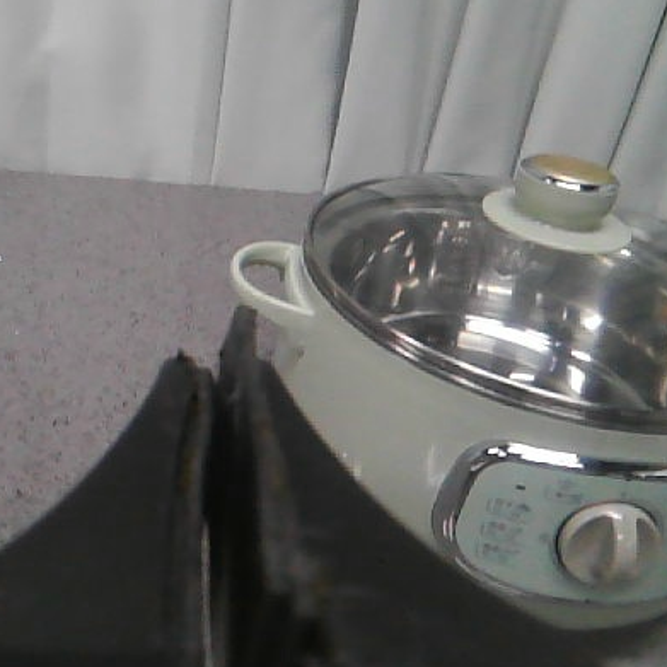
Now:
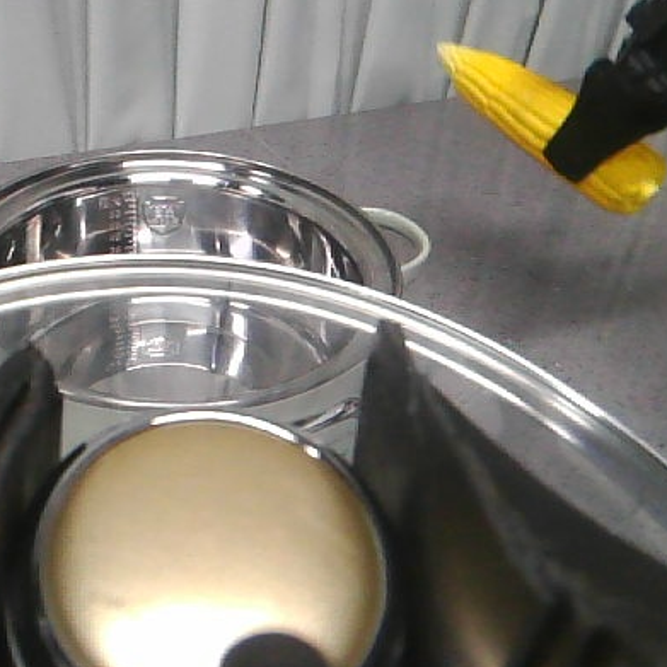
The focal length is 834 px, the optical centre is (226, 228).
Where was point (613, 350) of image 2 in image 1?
out of view
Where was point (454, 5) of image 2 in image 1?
out of view
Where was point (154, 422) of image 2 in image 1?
moved
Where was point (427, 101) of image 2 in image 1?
out of view
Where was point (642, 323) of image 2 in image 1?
out of view
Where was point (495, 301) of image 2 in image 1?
out of view
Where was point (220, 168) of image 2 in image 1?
hidden
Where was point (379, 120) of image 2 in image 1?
out of view
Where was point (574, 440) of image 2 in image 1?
out of view
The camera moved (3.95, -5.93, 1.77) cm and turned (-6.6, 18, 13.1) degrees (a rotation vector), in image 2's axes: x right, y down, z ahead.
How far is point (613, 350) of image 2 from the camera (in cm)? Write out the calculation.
Match in image 1: out of view, so can't triangulate
Depth ≈ 60.6 cm
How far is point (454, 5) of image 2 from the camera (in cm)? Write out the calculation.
Match in image 1: out of view, so can't triangulate
Depth ≈ 94.7 cm
